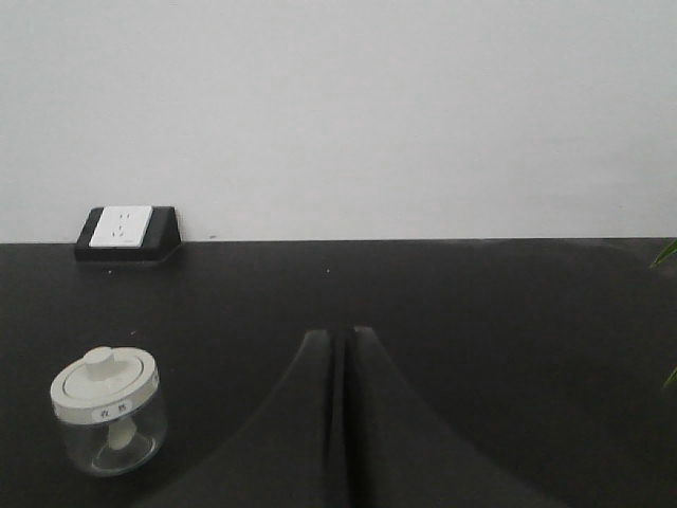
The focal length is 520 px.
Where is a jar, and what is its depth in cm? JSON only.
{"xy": [107, 396], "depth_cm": 40.1}
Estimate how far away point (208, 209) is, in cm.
90.5
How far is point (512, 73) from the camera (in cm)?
77.6
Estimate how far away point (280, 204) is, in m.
0.89
